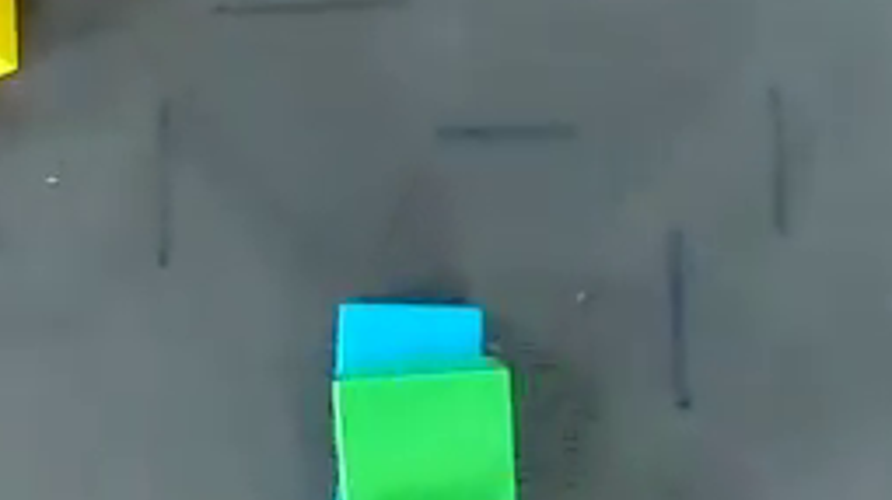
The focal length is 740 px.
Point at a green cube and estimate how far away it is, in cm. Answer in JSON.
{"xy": [428, 442], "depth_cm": 12.3}
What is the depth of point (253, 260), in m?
0.18
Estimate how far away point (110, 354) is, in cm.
17.7
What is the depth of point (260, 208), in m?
0.18
